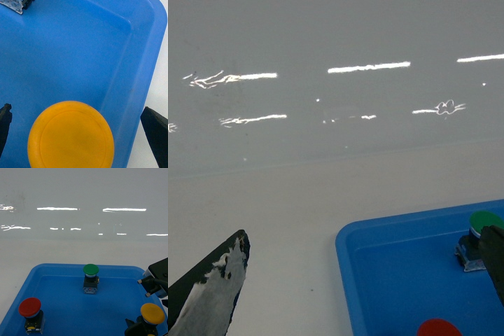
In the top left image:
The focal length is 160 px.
the yellow cap at (x=71, y=136) L-R distance from jaws:
left: 0.004 m
the yellow cap at (x=71, y=136) camera distance:
0.071 m
